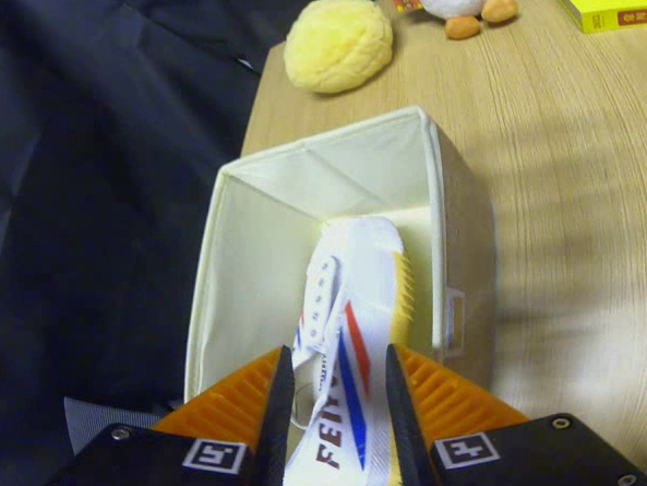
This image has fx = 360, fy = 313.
Compare the depth of the round yellow plush ball located at (337, 44) and the storage box located at (250, 238). Which is farther?
The round yellow plush ball
The spot at pixel (551, 260) is it farther from camera than the spot at pixel (466, 273)?
Yes
What distance separates the spot at pixel (583, 7) from the camera?
Approx. 23.1 cm
Work out how far the spot at pixel (427, 31) is from the camera's viewpoint.
Approx. 40.7 cm
In terms of depth, which comes first from the camera: the spot at pixel (477, 436) or the spot at pixel (141, 163)?
The spot at pixel (477, 436)
distance from camera to the spot at pixel (175, 362)?
Approx. 89.9 cm
